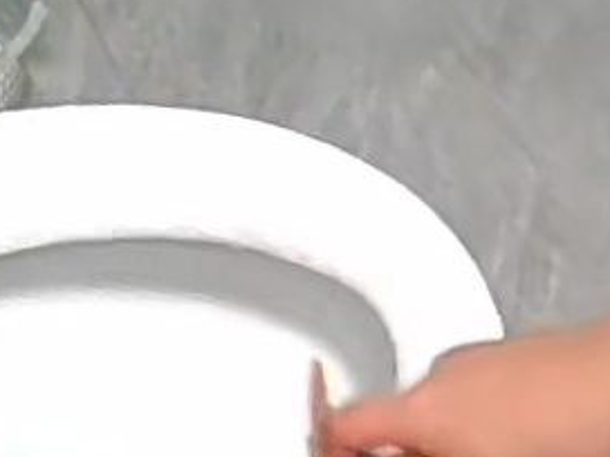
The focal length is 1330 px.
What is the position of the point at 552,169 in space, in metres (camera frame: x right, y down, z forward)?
(0.229, -0.055, 1.245)

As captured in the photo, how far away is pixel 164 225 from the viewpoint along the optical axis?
0.746 m

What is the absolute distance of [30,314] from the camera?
32.78 inches

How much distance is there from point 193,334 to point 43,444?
125 mm

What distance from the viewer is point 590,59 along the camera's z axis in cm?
130.7

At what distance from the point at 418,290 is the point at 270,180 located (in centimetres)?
10.4

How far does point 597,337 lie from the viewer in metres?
0.462

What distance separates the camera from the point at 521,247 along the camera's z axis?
3.936 feet

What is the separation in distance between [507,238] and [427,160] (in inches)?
4.15

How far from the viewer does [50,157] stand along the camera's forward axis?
28.95 inches

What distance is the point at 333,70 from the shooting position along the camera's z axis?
1.273m

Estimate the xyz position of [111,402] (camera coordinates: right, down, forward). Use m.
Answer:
(-0.129, 0.116, 0.884)

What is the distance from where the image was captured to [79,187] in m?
0.738

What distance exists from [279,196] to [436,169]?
499mm

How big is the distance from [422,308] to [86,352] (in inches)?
9.46

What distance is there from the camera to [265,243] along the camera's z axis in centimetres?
74.9

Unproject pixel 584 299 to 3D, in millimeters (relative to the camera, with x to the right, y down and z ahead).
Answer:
(233, 59, 1129)
